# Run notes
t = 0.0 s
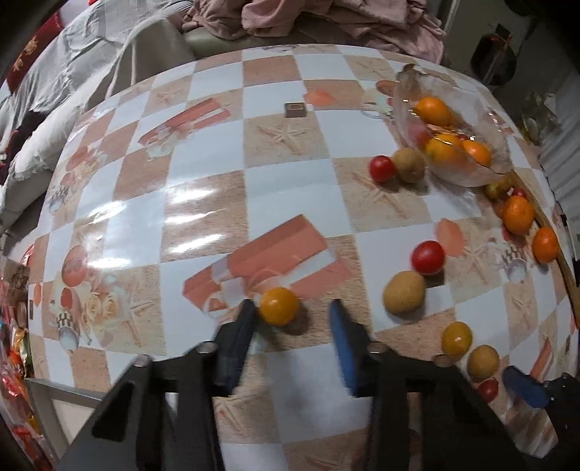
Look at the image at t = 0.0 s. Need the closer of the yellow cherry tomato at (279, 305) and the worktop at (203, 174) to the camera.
the yellow cherry tomato

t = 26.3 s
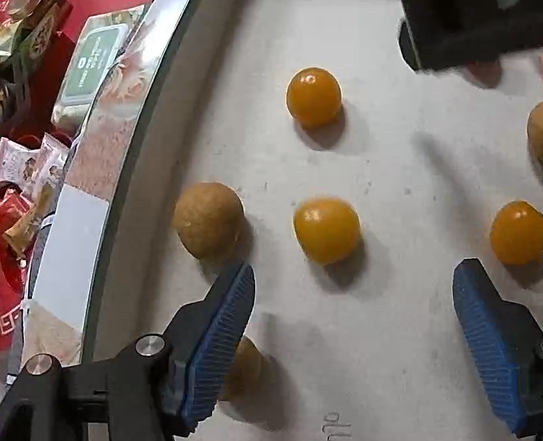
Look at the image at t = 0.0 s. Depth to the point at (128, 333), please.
120 mm

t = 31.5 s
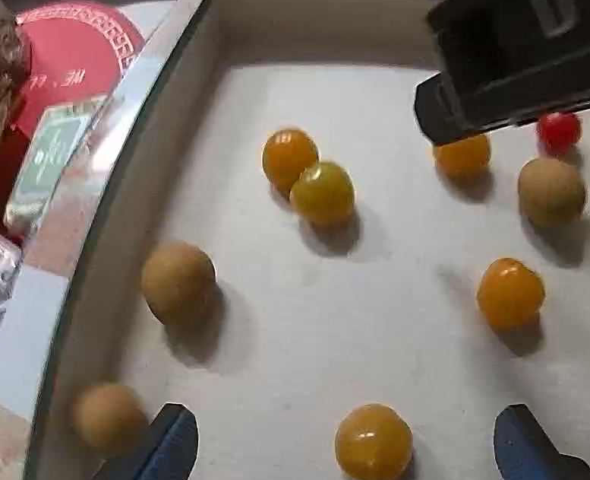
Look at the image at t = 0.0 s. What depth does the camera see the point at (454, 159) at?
122 mm

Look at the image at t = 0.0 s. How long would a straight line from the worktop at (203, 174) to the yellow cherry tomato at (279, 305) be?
116 mm

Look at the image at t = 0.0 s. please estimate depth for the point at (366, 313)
125 mm

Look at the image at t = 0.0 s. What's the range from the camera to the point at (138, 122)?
188 mm

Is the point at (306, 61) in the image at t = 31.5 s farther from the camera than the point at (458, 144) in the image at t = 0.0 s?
yes

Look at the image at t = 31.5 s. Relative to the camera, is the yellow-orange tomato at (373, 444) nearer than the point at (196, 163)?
yes

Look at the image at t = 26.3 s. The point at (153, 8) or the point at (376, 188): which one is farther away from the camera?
the point at (153, 8)

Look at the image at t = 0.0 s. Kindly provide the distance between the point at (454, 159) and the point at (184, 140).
225 mm

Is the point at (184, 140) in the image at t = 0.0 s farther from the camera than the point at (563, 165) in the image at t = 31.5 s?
yes

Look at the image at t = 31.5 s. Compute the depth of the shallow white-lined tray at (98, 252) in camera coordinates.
152 mm

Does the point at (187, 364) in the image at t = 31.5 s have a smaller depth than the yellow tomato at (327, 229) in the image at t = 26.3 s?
no

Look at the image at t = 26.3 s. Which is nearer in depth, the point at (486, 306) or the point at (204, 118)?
the point at (486, 306)

